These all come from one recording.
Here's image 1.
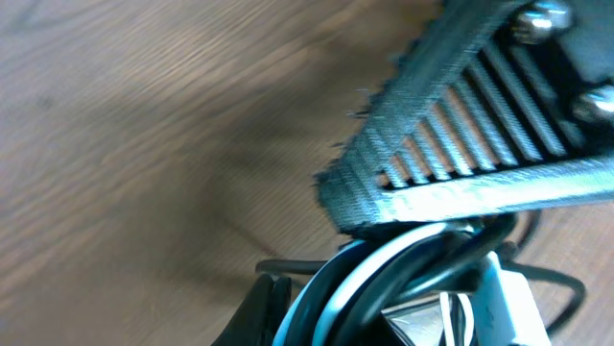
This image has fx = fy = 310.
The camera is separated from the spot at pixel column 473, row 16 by 65 millimetres.
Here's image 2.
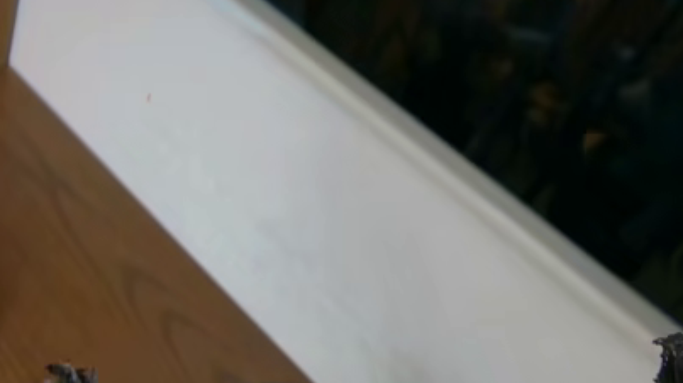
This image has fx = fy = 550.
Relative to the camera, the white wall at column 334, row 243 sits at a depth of 686 millimetres.
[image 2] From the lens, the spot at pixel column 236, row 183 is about 759 millimetres away.
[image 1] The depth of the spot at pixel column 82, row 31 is 332 millimetres.
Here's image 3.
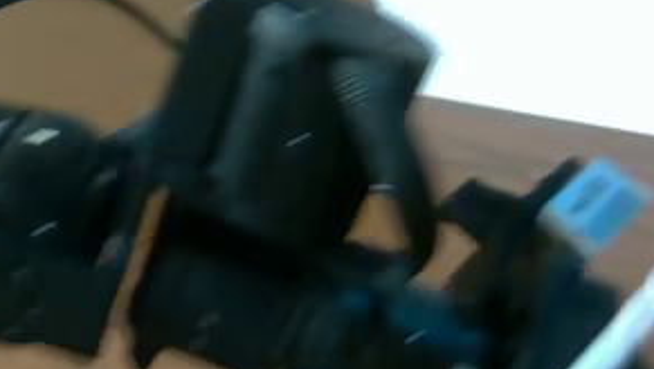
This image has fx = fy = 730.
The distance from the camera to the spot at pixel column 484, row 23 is 919 millimetres.
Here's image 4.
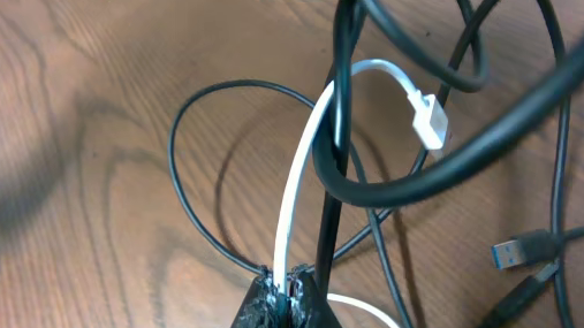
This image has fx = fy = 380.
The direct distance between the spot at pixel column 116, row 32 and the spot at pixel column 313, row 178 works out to 342 millimetres.
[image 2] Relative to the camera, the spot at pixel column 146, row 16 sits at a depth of 792 millimetres.
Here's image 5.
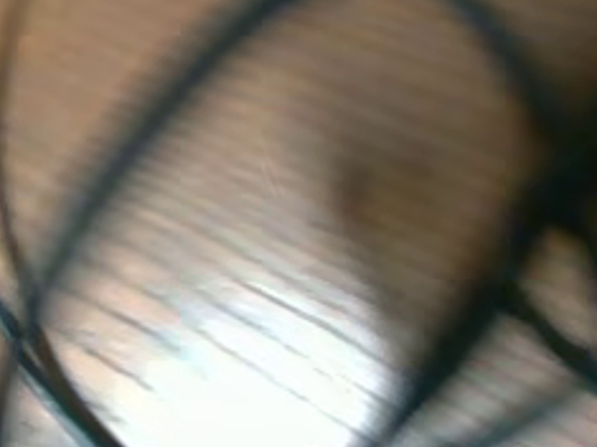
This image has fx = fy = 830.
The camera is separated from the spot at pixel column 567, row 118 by 162 millimetres.
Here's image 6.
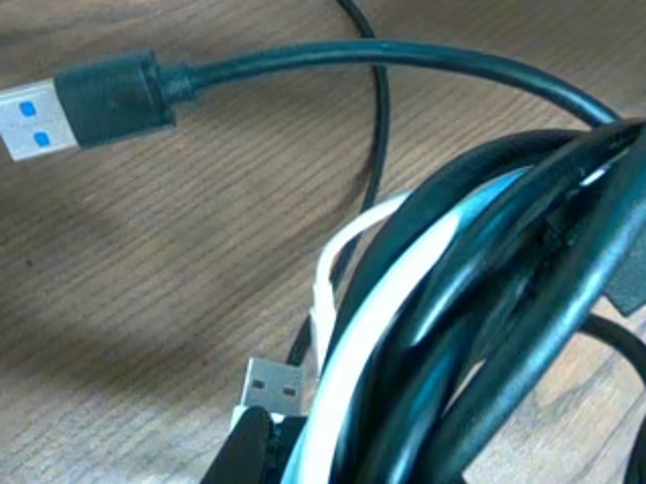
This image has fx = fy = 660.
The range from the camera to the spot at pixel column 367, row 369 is 84 millimetres.
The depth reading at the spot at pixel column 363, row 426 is 81 millimetres.
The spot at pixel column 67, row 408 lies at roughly 222 millimetres from the camera.
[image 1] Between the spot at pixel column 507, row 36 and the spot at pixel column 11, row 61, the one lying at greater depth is the spot at pixel column 11, row 61.
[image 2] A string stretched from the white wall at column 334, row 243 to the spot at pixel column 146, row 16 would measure 423 millimetres.
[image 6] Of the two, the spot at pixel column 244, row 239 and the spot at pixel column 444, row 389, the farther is the spot at pixel column 244, row 239.
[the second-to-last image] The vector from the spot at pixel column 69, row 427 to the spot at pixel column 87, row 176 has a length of 60 millimetres.
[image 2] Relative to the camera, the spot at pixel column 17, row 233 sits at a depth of 746 millimetres.
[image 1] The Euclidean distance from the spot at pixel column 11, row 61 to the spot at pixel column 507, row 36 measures 445 millimetres.
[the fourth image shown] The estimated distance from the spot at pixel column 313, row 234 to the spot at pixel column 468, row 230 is 90 millimetres.
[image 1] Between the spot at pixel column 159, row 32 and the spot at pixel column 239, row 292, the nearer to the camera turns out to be the spot at pixel column 239, row 292.
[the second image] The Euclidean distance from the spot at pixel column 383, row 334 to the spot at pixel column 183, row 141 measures 394 millimetres.
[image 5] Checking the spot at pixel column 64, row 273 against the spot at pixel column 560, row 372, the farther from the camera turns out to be the spot at pixel column 64, row 273.
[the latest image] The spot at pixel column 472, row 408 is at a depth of 74 millimetres.
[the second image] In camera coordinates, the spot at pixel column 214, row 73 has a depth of 740 millimetres.
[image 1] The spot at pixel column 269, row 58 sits 318 millimetres from the camera.
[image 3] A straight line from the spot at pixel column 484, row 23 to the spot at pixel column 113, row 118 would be 462 millimetres long.
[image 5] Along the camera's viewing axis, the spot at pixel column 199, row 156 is 182 millimetres out.
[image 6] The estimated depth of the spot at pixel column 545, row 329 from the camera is 75 millimetres.
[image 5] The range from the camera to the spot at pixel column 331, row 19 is 174 millimetres.
